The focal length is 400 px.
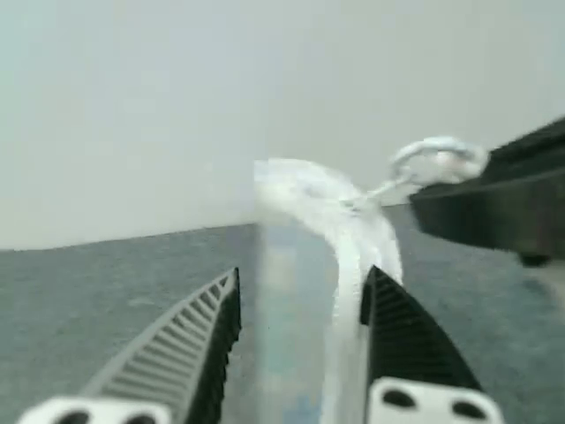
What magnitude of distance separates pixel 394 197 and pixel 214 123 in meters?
0.309

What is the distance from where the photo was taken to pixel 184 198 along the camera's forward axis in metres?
0.590

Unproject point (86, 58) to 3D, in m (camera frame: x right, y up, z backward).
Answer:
(-0.227, 0.181, -0.461)

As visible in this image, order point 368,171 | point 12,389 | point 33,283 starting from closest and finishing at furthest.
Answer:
1. point 12,389
2. point 33,283
3. point 368,171

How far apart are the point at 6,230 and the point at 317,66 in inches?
18.99

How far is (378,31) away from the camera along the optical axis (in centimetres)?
51.9

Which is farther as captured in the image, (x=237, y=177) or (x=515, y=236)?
(x=237, y=177)

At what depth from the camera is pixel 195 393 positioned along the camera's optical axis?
0.080 meters

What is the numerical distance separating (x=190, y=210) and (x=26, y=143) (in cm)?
22.2

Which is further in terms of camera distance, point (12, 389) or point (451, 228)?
point (12, 389)

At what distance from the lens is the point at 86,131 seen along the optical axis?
506 mm

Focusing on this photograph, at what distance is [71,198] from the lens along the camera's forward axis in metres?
0.552

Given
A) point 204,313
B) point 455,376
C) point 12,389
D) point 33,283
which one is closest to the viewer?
point 455,376

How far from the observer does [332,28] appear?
50.6 centimetres

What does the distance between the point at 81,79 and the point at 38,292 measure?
0.253 m

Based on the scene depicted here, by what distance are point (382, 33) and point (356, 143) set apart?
156 millimetres

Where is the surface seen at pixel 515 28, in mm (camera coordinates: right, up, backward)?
(321, 258, -549)

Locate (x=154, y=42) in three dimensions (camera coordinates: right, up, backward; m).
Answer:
(-0.151, 0.204, -0.471)

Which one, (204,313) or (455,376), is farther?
(204,313)

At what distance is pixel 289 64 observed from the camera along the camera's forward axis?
52.2cm

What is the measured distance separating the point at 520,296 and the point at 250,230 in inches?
13.58

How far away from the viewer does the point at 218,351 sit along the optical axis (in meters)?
0.099

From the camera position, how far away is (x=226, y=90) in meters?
0.524
